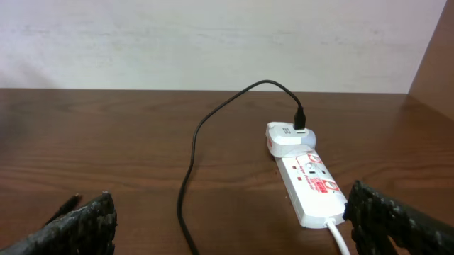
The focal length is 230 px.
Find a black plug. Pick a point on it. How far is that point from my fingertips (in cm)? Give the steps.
Where the fingertips would meet: at (224, 210), depth ≈ 9.5 cm
Black plug: at (300, 117), depth ≈ 33.9 cm
Ahead = object depth - fingertip depth = 33.9 - 9.5 = 24.4 cm
Right of the fingertips ≈ 11.1 cm
Down from the fingertips ≈ -4.8 cm
Straight-line distance = √(ahead² + right² + down²) = √(24.4² + 11.1² + (-4.8)²) = 27.2 cm
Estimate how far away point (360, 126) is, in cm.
47.8
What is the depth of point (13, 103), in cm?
52.5
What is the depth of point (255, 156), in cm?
38.5
